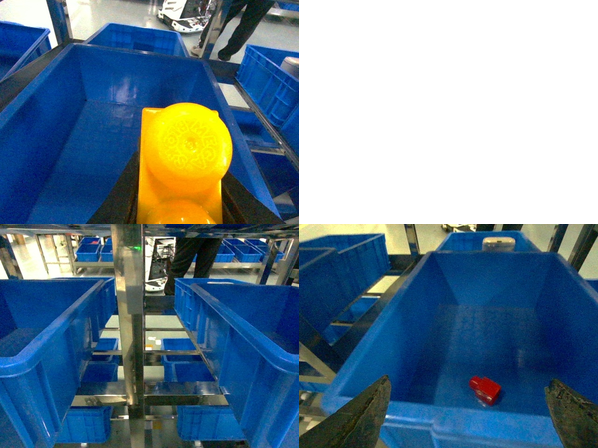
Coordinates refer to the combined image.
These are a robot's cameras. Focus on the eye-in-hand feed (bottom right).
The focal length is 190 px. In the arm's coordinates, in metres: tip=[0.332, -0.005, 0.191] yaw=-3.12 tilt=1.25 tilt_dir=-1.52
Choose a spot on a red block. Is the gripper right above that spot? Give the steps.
Red block: pixel (484, 390)
Going straight down, the gripper lands at: (469, 425)
Offset right in the image ≈ 0.032 m
Offset up in the image ≈ 0.111 m
Image right, in the arm's axes = (cos(yaw), sin(yaw)) = (cos(-3.12), sin(-3.12)) = (-1.000, -0.022)
Image up, in the arm's axes = (-sin(yaw), cos(yaw)) = (0.022, -1.000)
Move = offset right · image right + offset up · image up = 0.032 · (-1.000, -0.022) + 0.111 · (0.022, -1.000) = (-0.030, -0.112) m
Goal = tip + move = (0.332, -0.005) + (-0.030, -0.112) = (0.302, -0.117) m
Distance to move = √((-0.030)² + (-0.112)²) = 0.116 m
Lined up (within 0.02 m)? 0.116 ≥ 0.02, so no
